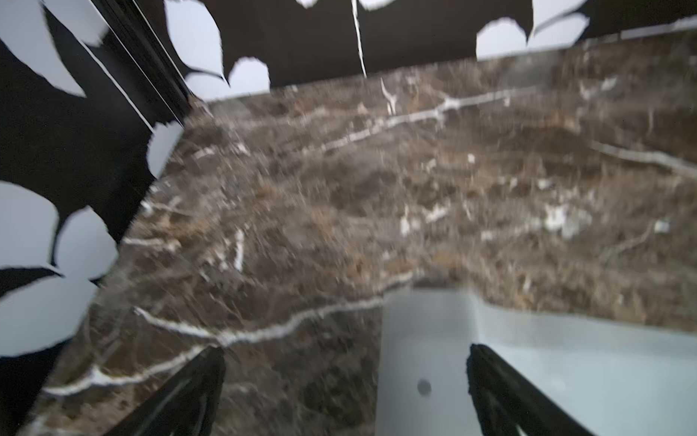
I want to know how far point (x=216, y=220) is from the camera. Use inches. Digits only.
9.8
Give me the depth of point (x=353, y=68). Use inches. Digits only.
14.9
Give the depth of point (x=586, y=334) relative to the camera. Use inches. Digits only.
6.4
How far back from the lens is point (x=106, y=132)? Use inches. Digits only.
11.6
